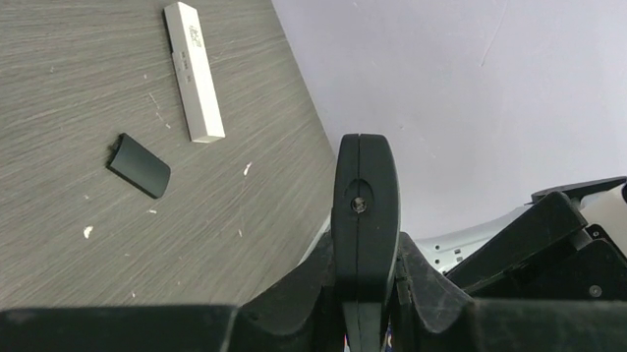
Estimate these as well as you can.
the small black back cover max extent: 6 cm.
